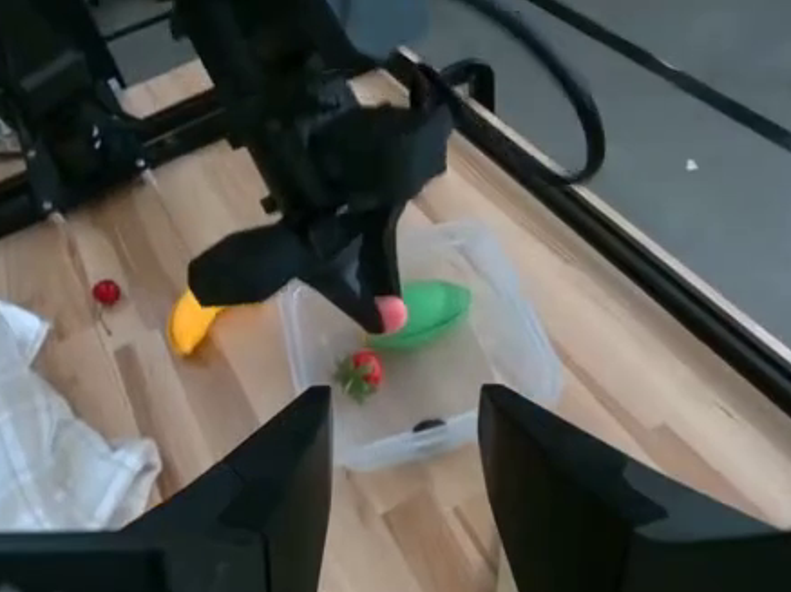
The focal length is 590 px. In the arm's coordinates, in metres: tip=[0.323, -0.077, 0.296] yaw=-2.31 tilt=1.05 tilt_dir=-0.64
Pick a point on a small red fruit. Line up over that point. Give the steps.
Small red fruit: at (361, 370)
Going straight down, the gripper lands: below the image
Offset right in the image: about -0.052 m
Offset up in the image: about 0.182 m
Image right, in the arm's axes = (cos(yaw), sin(yaw)) = (cos(-2.31), sin(-2.31)) = (-0.674, -0.739)
Image up, in the arm's axes = (-sin(yaw), cos(yaw)) = (0.739, -0.674)
Move = offset right * image right + offset up * image up = -0.052 * (-0.674, -0.739) + 0.182 * (0.739, -0.674) = (0.170, -0.084) m
Goal = tip + move = (0.323, -0.077) + (0.170, -0.084) = (0.493, -0.161) m
Length of the move = sqrt(0.170^2 + (-0.084)^2) = 0.190 m
Lined up before moving (within 0.02 m)? 0.190 >= 0.02, so no
